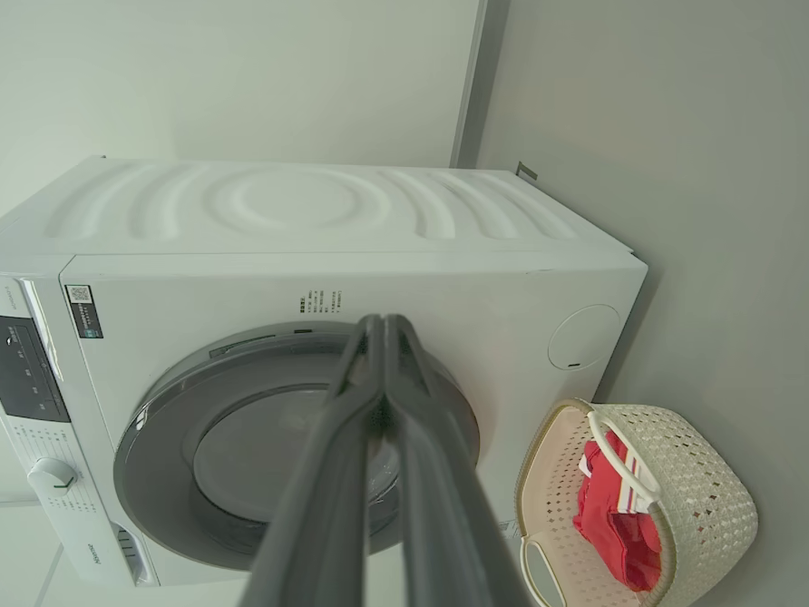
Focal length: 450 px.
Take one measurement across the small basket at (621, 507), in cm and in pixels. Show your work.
True size ≈ 28.3 cm
Endpoints: (518, 507), (754, 507)
Apparent size = 754 - 518 = 236 px
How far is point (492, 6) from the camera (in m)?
0.948
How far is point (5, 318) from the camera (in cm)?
43.1
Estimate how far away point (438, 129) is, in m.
1.010
